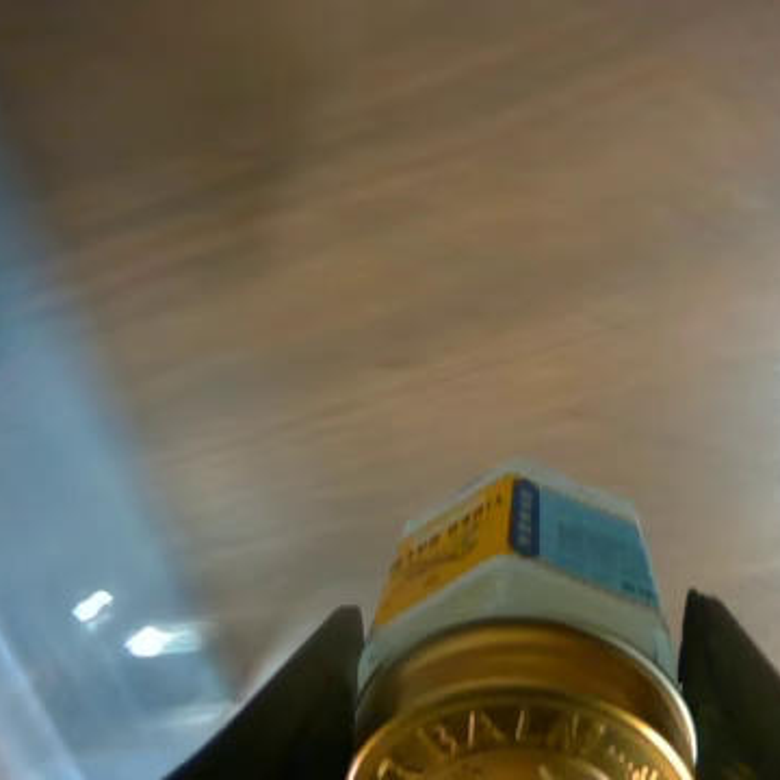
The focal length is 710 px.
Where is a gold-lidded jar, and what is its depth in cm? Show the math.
Position in the image: (518, 696)
Opposite edges: (360, 699), (681, 699)
Apparent span = 681 - 360 = 321 px
True span: about 3.4 cm
Distance from the camera = focal length * true span / apparent span = 710 * 3.4 / 321 = 7.5 cm
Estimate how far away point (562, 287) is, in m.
0.243
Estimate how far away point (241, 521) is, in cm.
29.1
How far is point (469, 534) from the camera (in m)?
0.090
